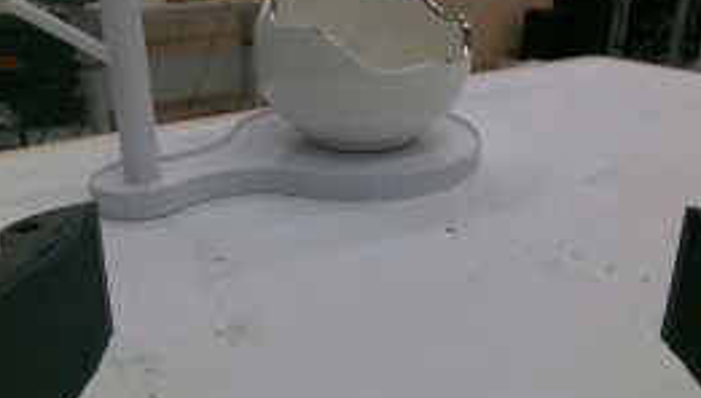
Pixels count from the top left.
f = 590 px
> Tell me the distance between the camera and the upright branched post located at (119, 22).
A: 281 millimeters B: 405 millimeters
A
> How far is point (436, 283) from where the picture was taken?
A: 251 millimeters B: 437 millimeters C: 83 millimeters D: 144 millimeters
A
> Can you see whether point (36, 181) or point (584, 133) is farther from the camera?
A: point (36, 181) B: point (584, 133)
B
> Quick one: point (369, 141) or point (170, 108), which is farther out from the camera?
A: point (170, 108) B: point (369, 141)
A
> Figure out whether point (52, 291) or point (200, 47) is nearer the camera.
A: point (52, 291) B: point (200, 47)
A
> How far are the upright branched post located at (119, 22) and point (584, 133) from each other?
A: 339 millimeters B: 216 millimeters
A
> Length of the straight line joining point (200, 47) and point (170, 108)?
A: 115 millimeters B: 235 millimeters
B
